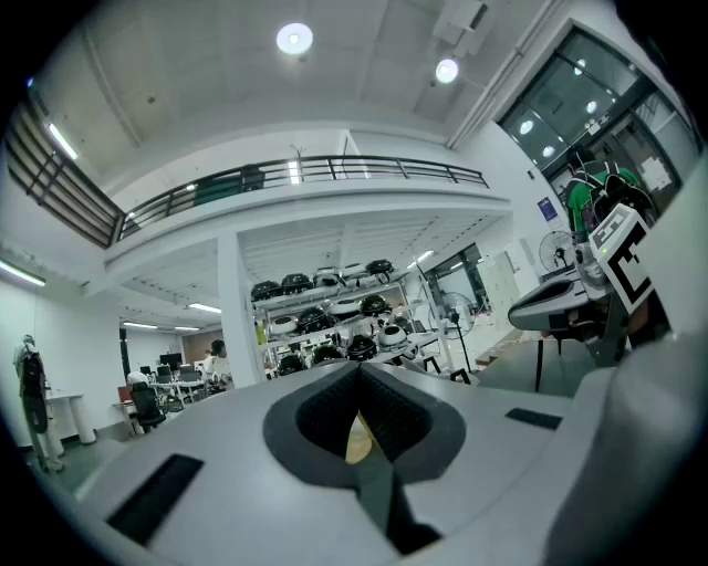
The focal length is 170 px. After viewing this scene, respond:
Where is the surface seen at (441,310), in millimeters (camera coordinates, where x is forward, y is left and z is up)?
(6057, -3332, -1156)

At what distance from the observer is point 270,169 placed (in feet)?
7.040

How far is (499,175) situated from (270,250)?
531.1cm

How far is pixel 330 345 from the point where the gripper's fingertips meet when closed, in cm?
179.5

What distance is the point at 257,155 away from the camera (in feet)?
9.002

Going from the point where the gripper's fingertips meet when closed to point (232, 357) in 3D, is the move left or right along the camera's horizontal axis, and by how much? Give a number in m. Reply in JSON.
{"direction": "left", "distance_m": 1.109}

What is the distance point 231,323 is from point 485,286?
5.227m

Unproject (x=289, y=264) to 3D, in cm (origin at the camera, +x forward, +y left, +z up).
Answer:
(318.2, 132.5, 31.2)

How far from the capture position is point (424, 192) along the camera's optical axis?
2.262 metres

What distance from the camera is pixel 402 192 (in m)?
2.169

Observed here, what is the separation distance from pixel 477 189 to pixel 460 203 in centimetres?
72.1

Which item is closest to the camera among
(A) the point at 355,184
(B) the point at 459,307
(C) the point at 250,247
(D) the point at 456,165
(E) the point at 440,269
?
(A) the point at 355,184

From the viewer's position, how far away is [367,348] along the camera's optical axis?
1654 millimetres

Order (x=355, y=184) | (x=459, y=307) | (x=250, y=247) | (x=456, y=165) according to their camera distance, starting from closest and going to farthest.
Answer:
(x=355, y=184), (x=250, y=247), (x=456, y=165), (x=459, y=307)

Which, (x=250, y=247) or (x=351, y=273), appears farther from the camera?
(x=250, y=247)

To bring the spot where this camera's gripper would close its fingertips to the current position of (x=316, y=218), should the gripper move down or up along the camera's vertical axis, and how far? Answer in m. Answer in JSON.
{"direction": "up", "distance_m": 0.756}

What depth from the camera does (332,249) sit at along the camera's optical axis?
3.194m

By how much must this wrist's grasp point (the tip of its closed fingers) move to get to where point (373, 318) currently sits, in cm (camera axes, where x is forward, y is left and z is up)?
(156.7, -16.7, -34.0)

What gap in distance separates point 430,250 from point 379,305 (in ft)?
12.898

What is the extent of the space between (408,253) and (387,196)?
2.668 meters

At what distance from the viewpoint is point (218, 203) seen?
1.486 metres

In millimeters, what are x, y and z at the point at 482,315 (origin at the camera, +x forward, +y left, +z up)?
(4012, -3559, -992)

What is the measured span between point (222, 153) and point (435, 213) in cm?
421.0

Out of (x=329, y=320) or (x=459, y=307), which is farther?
(x=459, y=307)

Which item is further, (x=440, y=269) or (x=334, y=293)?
(x=440, y=269)

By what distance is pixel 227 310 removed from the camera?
4.345 feet

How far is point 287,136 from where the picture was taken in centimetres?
264.2
